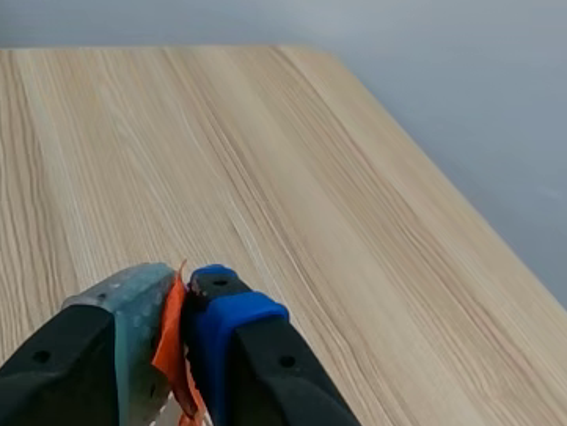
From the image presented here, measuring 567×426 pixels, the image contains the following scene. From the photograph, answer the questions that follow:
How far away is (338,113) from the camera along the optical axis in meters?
0.712

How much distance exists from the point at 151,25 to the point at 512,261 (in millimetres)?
559

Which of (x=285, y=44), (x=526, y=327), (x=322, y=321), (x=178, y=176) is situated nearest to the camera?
(x=322, y=321)

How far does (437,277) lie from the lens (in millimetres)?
535

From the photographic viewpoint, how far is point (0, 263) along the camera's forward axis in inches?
17.45

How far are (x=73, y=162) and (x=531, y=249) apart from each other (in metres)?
0.718

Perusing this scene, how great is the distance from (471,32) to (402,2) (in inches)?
3.65

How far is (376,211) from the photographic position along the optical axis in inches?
23.20

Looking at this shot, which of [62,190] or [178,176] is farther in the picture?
[178,176]

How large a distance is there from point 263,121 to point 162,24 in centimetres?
27.5

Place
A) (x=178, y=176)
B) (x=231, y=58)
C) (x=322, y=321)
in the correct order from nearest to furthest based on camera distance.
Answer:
(x=322, y=321) < (x=178, y=176) < (x=231, y=58)

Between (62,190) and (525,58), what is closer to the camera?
(62,190)

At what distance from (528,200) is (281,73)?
42.0 centimetres

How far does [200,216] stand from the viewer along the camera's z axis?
530 mm

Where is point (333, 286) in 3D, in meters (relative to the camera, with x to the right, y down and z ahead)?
(0.040, 0.060, 0.499)

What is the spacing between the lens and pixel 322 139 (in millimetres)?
667

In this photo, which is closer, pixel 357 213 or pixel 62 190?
pixel 62 190

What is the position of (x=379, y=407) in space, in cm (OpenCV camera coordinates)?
(6.6, 13.4, 41.8)

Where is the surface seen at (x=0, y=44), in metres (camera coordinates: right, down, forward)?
(-0.417, -0.248, 0.902)

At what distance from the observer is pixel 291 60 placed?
0.787 metres

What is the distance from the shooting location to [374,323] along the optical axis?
47.8 centimetres

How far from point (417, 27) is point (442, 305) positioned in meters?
0.419

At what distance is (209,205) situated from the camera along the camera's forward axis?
54.4 cm
